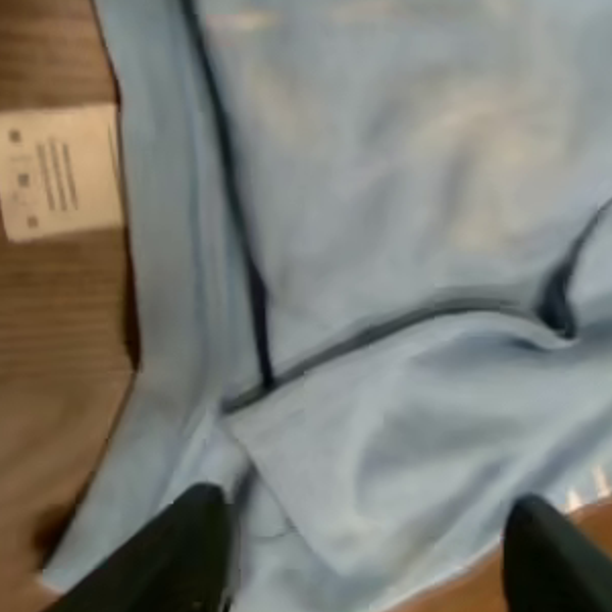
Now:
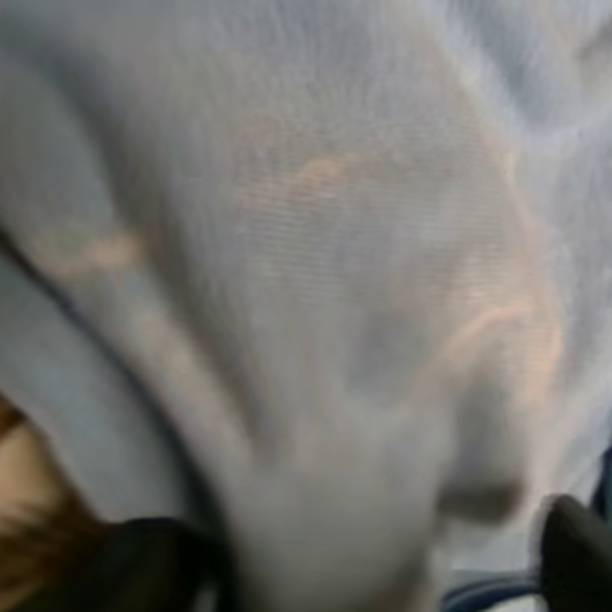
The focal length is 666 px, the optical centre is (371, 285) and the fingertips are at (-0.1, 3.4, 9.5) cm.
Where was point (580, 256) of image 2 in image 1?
[580, 94]
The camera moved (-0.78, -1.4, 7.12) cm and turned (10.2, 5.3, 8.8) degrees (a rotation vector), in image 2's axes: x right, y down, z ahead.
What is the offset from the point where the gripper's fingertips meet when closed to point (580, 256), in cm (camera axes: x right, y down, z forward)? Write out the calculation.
In image 1: (580, 94)
Lens distortion: small
Without the rotation = (580, 94) rotated by (-10.2, -5.3, -8.8) degrees = (487, 197)
Disparity in x = 487 - 580 = -93 px
Pixels from centre = 487 - 371 = 116 px
Depth = (focal length * move right - pixels from centre * move ahead) / disparity = (666 * (-0.78) - 116 * 7.12) / (-93) = (-519.48 - 825.92) / (-93) = -1345.4 / (-93) = 14.5 cm
Right of the camera = (x - centre x) * depth / focal length = (580 - 371) * 14.5 / 666 = 4.6 cm
Down from the camera = (y - centre y) * depth / focal length = (256 - 285) * 14.5 / 666 = -0.6 cm
From the fingertips = (right, down, depth) - fingertips = (4.6, -0.6, 14.5) - (-0.1, 3.4, 9.5) = (4.7, -4.0, 5.0) cm
Between the fingers? no
